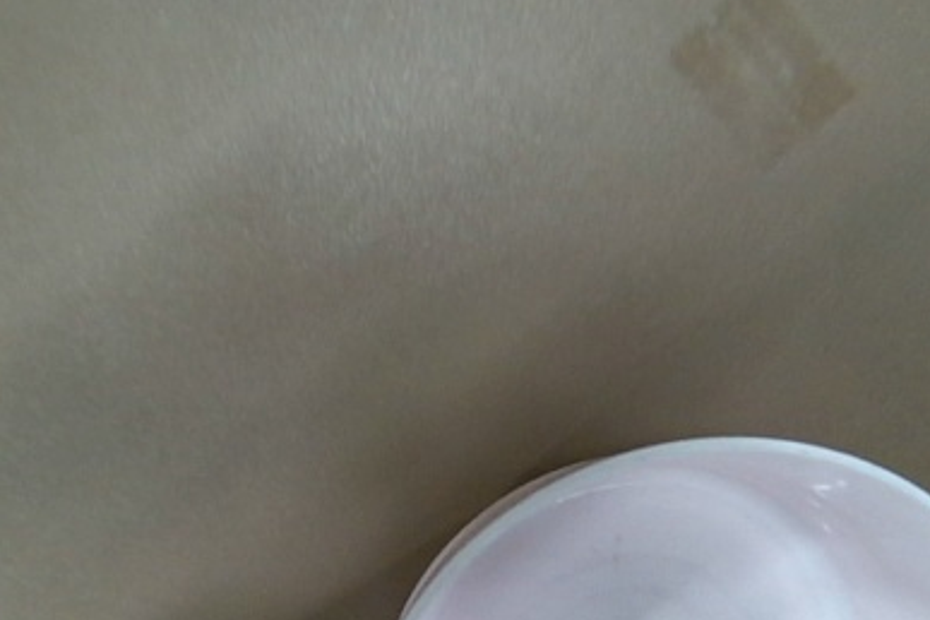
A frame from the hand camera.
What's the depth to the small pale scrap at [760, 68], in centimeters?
Roughly 16.7 centimeters from the viewpoint.
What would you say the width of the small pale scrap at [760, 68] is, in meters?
Roughly 0.022 meters.
